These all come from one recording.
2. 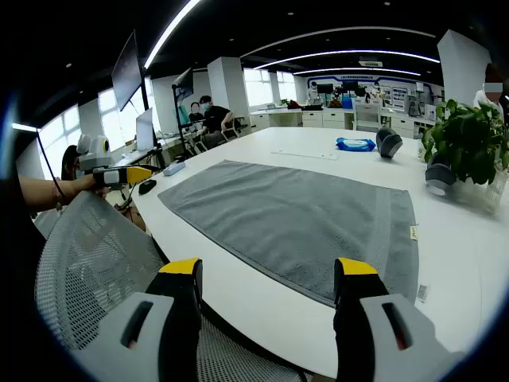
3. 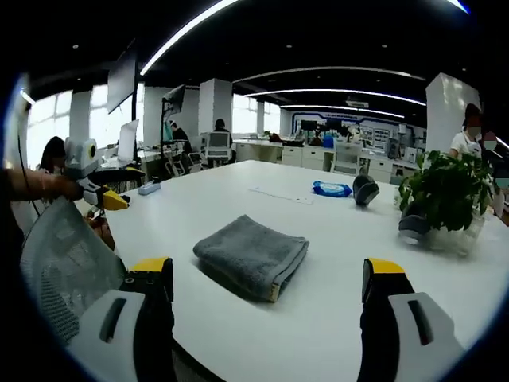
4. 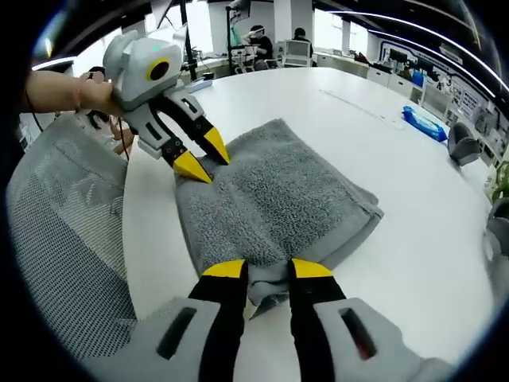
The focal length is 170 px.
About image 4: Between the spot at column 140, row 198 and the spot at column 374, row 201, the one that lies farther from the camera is the spot at column 140, row 198.
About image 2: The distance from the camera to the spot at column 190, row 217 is 0.38m.
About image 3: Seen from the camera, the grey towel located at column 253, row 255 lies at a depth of 0.29m.
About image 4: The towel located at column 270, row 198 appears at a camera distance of 0.16m.
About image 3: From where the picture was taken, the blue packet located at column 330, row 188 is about 0.70m away.
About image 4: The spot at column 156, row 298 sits 0.11m from the camera.
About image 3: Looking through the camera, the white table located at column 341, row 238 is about 0.39m away.
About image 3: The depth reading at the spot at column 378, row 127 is 5.17m.
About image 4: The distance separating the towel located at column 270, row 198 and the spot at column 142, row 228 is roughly 0.16m.
